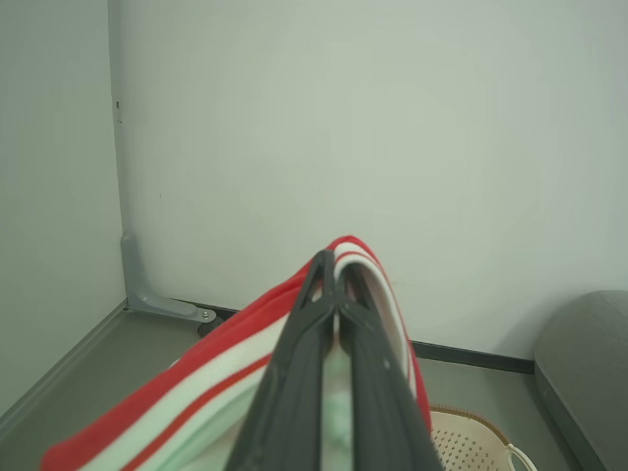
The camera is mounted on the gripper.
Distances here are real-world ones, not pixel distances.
What distance is there between the spot at pixel 372,103 and the spot at pixel 561,439?
=> 83.6 cm
At what distance from the camera does the spot at pixel 128,183 appear?
=> 69.9 cm
Let me know the depth of the spot at pixel 561,439.
=> 63.4 cm
Tell me the distance between the camera and the spot at pixel 44,199.
=> 49.5 cm
What's the 3D distance the spot at pixel 44,199 to the spot at pixel 38,200?
=> 1.0 cm
What's the distance from my viewpoint to the spot at pixel 372,103?
=> 59.6 cm
